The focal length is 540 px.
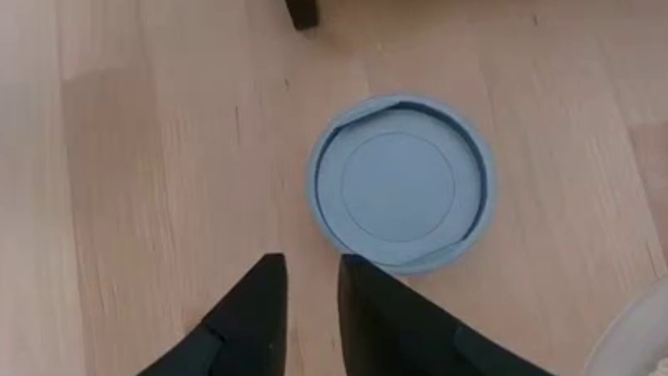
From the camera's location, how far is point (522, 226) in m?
0.215

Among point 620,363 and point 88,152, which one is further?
point 88,152

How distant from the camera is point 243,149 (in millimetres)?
226

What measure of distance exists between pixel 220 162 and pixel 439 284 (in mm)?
103

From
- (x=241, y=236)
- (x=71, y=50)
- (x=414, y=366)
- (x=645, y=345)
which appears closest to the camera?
(x=414, y=366)

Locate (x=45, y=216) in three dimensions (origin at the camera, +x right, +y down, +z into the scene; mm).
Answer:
(-132, 13, 226)

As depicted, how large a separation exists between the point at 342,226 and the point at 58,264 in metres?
0.132

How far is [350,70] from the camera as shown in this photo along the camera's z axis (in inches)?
9.04

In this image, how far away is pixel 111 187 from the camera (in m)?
0.227

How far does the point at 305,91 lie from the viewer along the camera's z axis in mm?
229

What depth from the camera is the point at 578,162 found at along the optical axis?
0.715 feet

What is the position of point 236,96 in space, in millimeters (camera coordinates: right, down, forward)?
(-43, -40, 230)

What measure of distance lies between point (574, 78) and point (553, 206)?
0.173ft

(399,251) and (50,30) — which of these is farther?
(50,30)

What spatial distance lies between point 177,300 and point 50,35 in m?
0.144

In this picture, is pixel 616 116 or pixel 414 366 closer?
pixel 414 366

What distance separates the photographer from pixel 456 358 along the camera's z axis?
0.065 metres

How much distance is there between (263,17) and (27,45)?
0.118m

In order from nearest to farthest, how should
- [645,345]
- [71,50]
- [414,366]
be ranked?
[414,366]
[645,345]
[71,50]

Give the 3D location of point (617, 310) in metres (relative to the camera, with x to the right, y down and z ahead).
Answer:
(0.103, 0.045, 0.208)

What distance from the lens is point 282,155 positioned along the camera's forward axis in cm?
22.4

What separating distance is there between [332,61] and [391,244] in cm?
9.0

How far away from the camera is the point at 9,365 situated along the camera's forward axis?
21.5 centimetres
